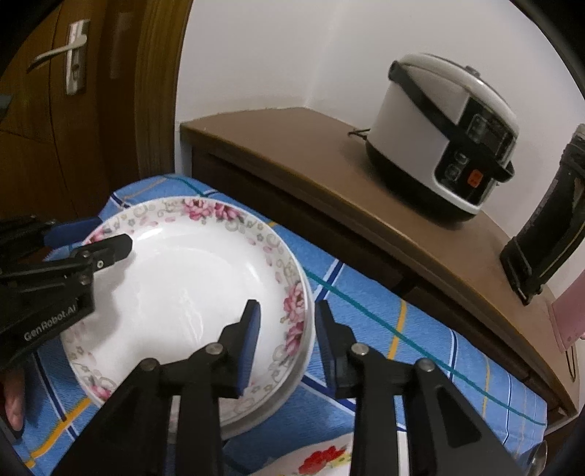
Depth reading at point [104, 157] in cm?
32.5 cm
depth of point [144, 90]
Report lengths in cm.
17.9 cm
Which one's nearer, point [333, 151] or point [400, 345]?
point [400, 345]
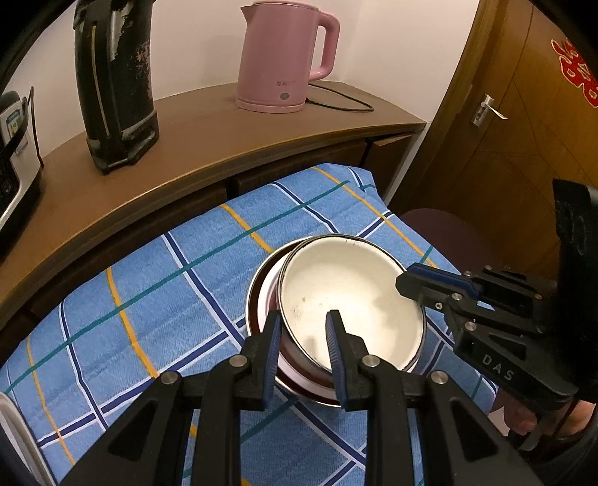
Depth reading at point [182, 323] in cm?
17.5 cm
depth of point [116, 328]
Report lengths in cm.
15.4 cm
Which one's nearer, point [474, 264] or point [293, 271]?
point [293, 271]
